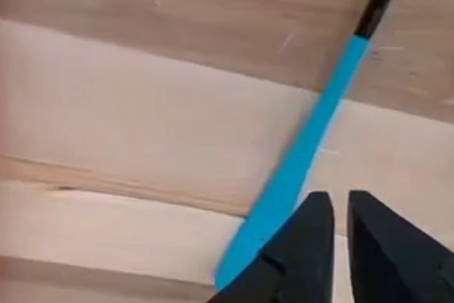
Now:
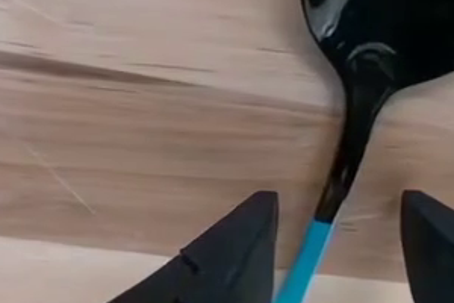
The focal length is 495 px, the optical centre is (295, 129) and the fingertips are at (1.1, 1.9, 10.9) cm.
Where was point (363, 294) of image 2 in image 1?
[383, 123]
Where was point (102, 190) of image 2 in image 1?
[179, 1]
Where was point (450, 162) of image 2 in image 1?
out of view
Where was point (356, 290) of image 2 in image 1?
[378, 118]
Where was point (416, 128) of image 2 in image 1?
out of view
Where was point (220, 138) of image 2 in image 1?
out of view
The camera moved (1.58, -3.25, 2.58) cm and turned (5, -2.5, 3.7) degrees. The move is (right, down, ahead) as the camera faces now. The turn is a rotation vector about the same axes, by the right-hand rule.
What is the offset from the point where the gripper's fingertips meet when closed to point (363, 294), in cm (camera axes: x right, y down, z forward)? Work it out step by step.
In image 1: (383, 123)
Lens distortion: small
Without the rotation = (383, 123) rotated by (-5, 2.5, -3.7) degrees = (407, 160)
Disparity in y = 160 - 294 = -134 px
Pixels from centre = 160 - 129 = 31 px
Depth = (focal length * move down - pixels from centre * move ahead) / disparity = (495 * (-3.25) - 31 * 2.58) / (-134) = (-1608.75 - 79.98) / (-134) = -1688.73 / (-134) = 12.6 cm
Right of the camera = (x - centre x) * depth / focal length = (363 - 295) * 12.6 / 495 = 1.7 cm
Down from the camera = (y - centre y) * depth / focal length = (294 - 129) * 12.6 / 495 = 4.2 cm
From the fingertips = (right, down, depth) - fingertips = (1.7, 4.2, 12.6) - (1.1, 1.9, 10.9) = (0.6, 2.3, 1.7) cm
Between the fingers? no
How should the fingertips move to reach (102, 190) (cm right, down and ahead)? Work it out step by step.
In image 1: (179, 1)
Lens distortion: small
Without the rotation = (179, 1) rotated by (-5, 2.5, -3.7) degrees = (197, 54)
Disparity in y = 54 - 190 = -136 px
Pixels from centre = 54 - 129 = -75 px
Depth = (focal length * move down - pixels from centre * move ahead) / disparity = (495 * (-3.25) - (-75) * 2.58) / (-136) = (-1608.75 - (-193.5)) / (-136) = -1415.25 / (-136) = 10.4 cm
Right of the camera = (x - centre x) * depth / focal length = (102 - 295) * 10.4 / 495 = -4.1 cm
Down from the camera = (y - centre y) * depth / focal length = (190 - 129) * 10.4 / 495 = 1.3 cm
From the fingertips = (right, down, depth) - fingertips = (-4.1, 1.3, 10.4) - (1.1, 1.9, 10.9) = (-5.2, -0.6, -0.5) cm
Between the fingers? no
